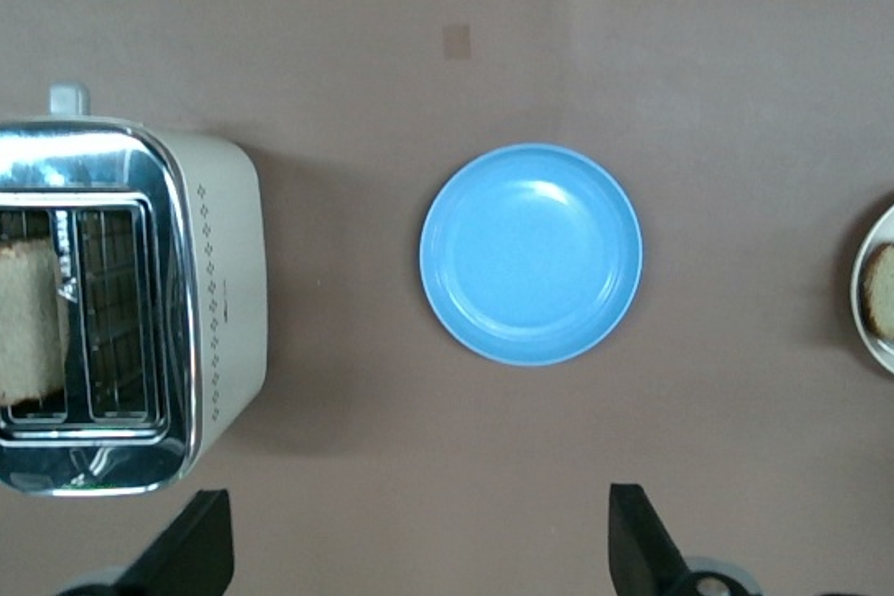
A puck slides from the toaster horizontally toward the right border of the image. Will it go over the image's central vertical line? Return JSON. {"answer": "yes"}
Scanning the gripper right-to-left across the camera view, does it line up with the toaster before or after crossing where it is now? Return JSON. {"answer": "after"}
